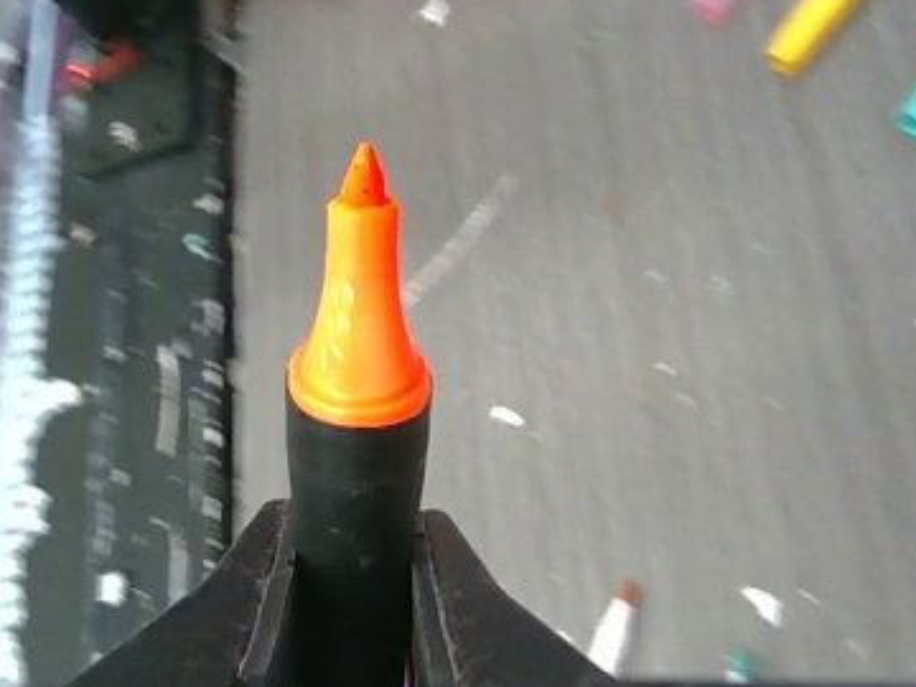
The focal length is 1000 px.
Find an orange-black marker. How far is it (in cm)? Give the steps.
Location: (360, 377)
Edges: (291, 522), (416, 522)
Size in the image = 416 - 291 = 125 px
True size ~ 1.4 cm
Depth = focal length * true size / size in the image = 1000 * 1.4 / 125 = 11.2 cm
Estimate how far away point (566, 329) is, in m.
0.358
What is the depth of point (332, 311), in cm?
10.3
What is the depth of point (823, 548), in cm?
29.7
